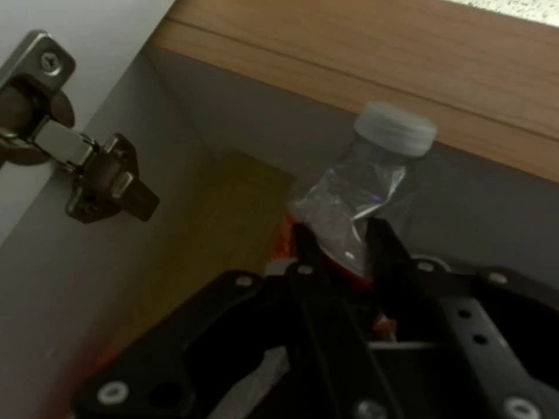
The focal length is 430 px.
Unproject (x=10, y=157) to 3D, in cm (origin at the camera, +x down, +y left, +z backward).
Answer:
(-2.1, 10.8, -16.8)

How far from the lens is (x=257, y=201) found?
287mm

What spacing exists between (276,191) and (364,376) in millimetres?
217

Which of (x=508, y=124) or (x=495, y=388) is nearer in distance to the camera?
(x=495, y=388)

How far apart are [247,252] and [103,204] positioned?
0.092 m

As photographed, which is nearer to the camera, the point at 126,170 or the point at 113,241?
the point at 126,170

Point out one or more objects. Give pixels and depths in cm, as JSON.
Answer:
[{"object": "bottle", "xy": [357, 181], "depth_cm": 17.6}]

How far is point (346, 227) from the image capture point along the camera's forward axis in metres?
0.167

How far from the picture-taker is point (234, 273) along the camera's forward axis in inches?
4.81

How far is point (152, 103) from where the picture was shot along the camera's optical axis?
0.246 metres

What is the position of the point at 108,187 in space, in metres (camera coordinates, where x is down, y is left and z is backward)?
(-0.011, 0.084, -0.207)

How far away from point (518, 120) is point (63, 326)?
263 millimetres

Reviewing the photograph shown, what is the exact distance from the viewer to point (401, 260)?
13.9 cm

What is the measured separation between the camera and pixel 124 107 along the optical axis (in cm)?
22.8

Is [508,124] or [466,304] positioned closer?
[466,304]

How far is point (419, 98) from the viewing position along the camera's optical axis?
185 mm

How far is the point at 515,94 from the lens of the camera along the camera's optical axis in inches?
7.03

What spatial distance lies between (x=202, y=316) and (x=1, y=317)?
0.530 feet
